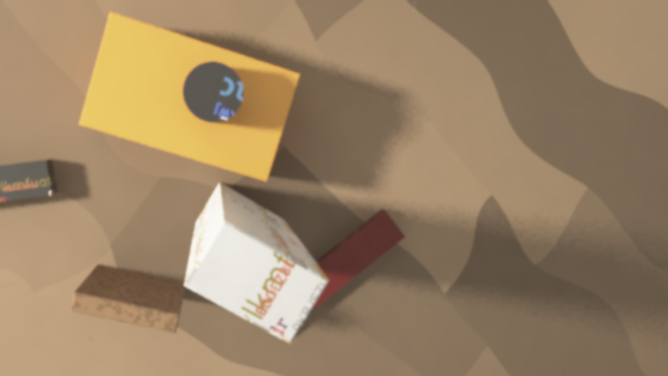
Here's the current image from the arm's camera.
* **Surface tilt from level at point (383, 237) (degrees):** 0
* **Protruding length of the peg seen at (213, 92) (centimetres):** 1.9
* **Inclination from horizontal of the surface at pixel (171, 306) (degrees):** 89
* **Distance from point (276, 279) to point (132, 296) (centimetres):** 11.9
